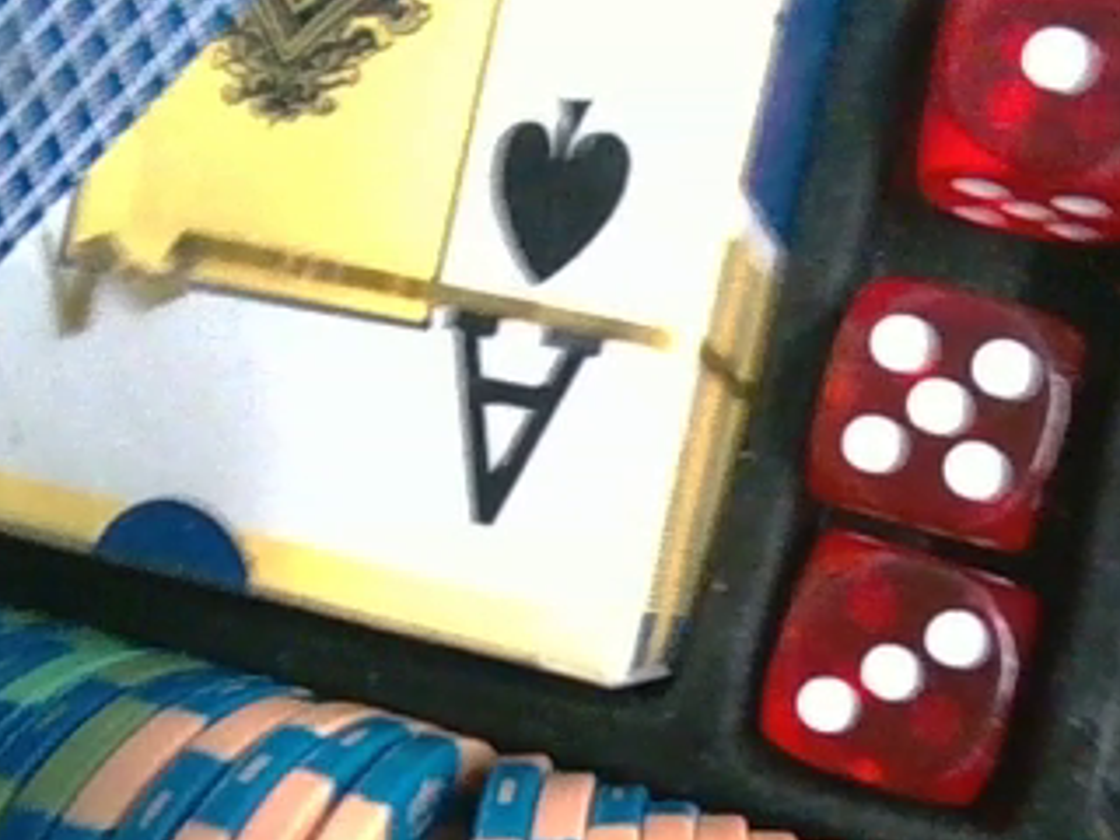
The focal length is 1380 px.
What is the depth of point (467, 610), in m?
0.087
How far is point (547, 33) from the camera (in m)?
0.087
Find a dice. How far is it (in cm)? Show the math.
Position in the image: (901, 649)
Endpoints: (781, 631), (1013, 709)
Apparent span = sqrt((1013 - 781)^2 + (709 - 631)^2) = 245 px
Actual span: about 1.6 cm
Distance = focal length * actual span / apparent span = 1380 * 1.6 / 245 = 9.0 cm
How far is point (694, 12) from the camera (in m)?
0.086
